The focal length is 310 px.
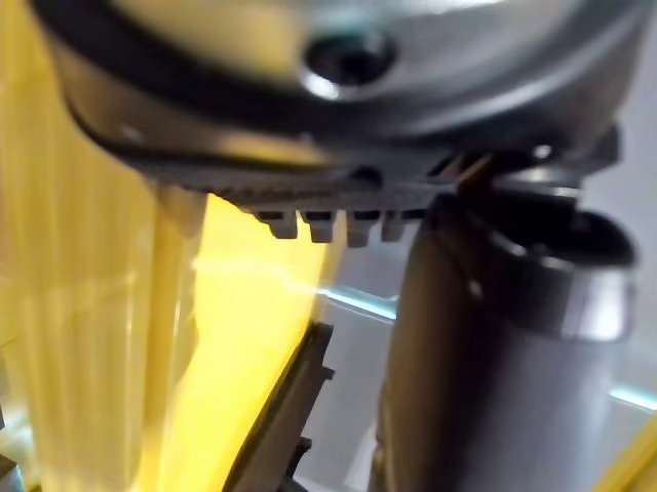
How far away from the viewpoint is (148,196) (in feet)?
0.274

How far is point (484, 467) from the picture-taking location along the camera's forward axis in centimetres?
5.4

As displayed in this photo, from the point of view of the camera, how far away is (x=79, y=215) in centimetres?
8.6

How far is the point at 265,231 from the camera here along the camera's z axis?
0.535 ft

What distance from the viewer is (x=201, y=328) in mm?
132

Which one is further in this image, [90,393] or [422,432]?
[90,393]

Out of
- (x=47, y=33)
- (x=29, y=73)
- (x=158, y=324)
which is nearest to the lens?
(x=47, y=33)

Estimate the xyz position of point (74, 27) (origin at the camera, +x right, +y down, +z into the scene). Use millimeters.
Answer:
(-40, -35, 44)

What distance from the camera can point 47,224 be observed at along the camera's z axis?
0.290 ft

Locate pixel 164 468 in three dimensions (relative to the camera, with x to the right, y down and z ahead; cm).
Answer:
(-8.4, 9.8, 14.5)

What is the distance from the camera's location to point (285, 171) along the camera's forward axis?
0.060 metres

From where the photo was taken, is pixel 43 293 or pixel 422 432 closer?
pixel 422 432

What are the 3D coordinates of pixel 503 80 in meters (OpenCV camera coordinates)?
(0.024, -0.027, 0.045)

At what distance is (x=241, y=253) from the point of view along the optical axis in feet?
0.474

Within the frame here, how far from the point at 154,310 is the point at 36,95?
0.222 feet

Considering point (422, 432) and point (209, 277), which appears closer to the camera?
point (422, 432)

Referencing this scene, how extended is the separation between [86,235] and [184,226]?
0.026 m

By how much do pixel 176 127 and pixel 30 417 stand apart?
0.144 metres

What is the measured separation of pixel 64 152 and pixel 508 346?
113 millimetres

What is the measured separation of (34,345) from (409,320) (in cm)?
13.0

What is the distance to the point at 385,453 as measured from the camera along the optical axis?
7.8cm

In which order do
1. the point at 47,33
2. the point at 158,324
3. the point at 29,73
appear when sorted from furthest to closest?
the point at 158,324 > the point at 29,73 > the point at 47,33

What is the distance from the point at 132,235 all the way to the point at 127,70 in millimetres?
54
